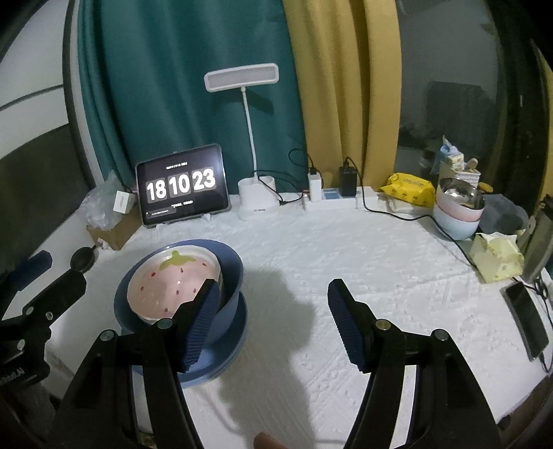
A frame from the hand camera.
distance camera the surface at (239, 208)
I need it in centimetres. Roughly is fine.
53 centimetres
How far from the surface at (239, 208) is the surface at (321, 328), in centimetres? Roughly is fine.
36 centimetres
Would you say the surface at (140, 258) or the surface at (321, 328) is farther from the camera?
The surface at (140, 258)
Work out whether the surface at (246, 365) or the surface at (326, 144) is the more distant one.
The surface at (326, 144)
From this vantage point, how far off is the surface at (311, 368), in centimetres? Roughly is fine.
21 centimetres
Next, the distance between the surface at (300, 357) and the surface at (140, 258). I need it in centimetres. Roughly is fine.
39 centimetres
